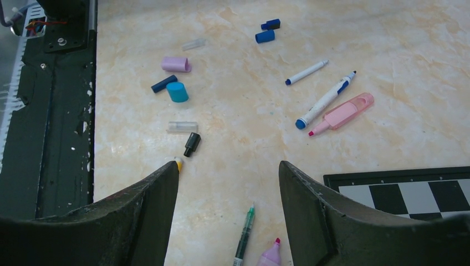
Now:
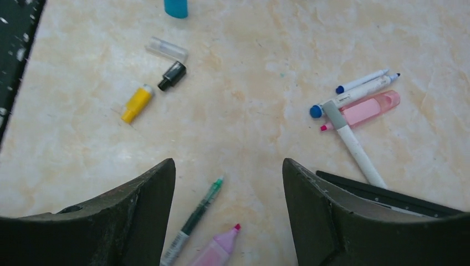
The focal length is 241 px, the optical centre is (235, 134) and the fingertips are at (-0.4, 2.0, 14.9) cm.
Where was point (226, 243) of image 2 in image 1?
[273, 256]
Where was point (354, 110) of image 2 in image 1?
[333, 114]
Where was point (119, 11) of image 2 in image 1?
[142, 113]
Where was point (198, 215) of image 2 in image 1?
[244, 241]
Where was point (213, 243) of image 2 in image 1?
[263, 258]
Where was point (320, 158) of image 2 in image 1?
[325, 165]
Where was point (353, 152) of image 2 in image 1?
[350, 150]
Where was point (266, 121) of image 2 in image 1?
[272, 151]
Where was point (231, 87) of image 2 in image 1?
[237, 136]
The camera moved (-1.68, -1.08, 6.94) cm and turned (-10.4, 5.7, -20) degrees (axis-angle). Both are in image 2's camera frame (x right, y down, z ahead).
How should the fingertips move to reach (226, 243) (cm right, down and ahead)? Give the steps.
Match in image 1: (273, 256)
Lens distortion: small
With the camera's turn undone = (273, 256) rotated by (10.4, -5.7, 20) degrees = (214, 207)
Disparity in y = 207 - 243 = -36 px
Pixels from centre = 207 - 134 = 73 px
Depth = (focal length · move down - pixels from centre · move ahead) / disparity = (241 · (-1.08) - 73 · 6.94) / (-36) = (-260.28 - 506.62) / (-36) = -766.9 / (-36) = 21.3 cm
Right of the camera = (x - centre x) · depth / focal length = (226 - 235) · 21.3 / 241 = -0.8 cm
Down from the camera = (y - centre y) · depth / focal length = (243 - 134) · 21.3 / 241 = 9.6 cm
From the fingertips = (right, down, depth) - fingertips = (-0.8, 9.6, 21.3) - (-0.4, 2.0, 14.9) = (-0.4, 7.6, 6.4) cm
Would closing now pinch that exact spot? no
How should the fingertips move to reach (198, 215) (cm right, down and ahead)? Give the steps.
Match in image 1: (244, 241)
Lens distortion: small
With the camera's turn undone = (244, 241) rotated by (10.4, -5.7, 20) degrees = (193, 186)
Disparity in y = 186 - 215 = -29 px
Pixels from centre = 186 - 134 = 52 px
Depth = (focal length · move down - pixels from centre · move ahead) / disparity = (241 · (-1.08) - 52 · 6.94) / (-29) = (-260.28 - 360.88) / (-29) = -621.16 / (-29) = 21.4 cm
Right of the camera = (x - centre x) · depth / focal length = (198 - 235) · 21.4 / 241 = -3.3 cm
Down from the camera = (y - centre y) · depth / focal length = (215 - 134) · 21.4 / 241 = 7.2 cm
From the fingertips = (right, down, depth) - fingertips = (-3.3, 7.2, 21.4) - (-0.4, 2.0, 14.9) = (-2.9, 5.2, 6.5) cm
Would closing now pinch that exact spot? no
